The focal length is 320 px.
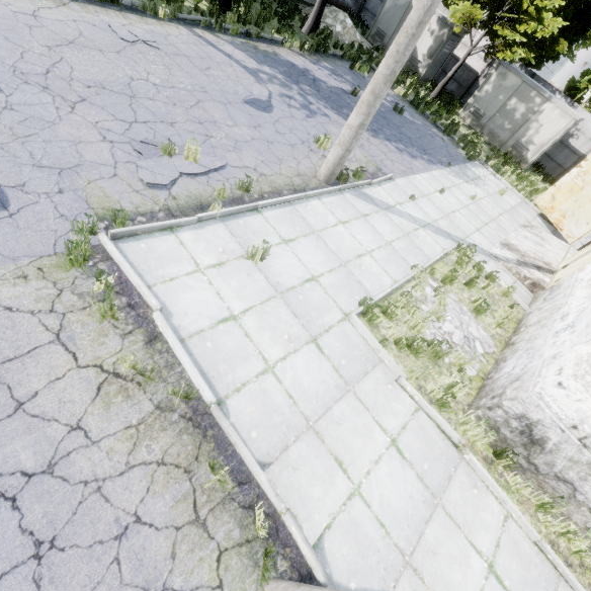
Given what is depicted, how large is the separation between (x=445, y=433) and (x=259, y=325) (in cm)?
368

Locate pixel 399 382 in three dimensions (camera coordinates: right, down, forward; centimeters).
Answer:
(182, 151, 574)

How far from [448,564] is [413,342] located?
10.7ft

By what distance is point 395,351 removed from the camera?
6.27 m

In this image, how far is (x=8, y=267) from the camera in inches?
165

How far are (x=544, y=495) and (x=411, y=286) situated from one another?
438 centimetres

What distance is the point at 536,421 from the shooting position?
5.18m

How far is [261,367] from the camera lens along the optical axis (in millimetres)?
4901

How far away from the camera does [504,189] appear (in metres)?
14.7

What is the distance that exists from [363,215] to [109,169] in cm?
597

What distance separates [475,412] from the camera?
5.87m

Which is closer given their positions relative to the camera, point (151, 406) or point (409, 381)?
point (151, 406)

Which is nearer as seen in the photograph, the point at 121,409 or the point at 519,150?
the point at 121,409

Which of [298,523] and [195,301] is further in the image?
[195,301]

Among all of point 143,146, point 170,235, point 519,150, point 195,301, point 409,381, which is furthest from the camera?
point 519,150

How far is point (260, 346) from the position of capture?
5099mm

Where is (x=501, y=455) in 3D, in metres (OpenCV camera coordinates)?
(3.58, 2.78, 5.72)

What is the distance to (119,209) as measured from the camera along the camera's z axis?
16.2ft

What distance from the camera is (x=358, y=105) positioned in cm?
738

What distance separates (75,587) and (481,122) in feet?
83.9

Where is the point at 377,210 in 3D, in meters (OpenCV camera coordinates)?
(2.35, -2.42, 9.15)

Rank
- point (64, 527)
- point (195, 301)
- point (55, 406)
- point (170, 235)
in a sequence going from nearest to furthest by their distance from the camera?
1. point (64, 527)
2. point (55, 406)
3. point (195, 301)
4. point (170, 235)

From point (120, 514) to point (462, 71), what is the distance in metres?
30.0
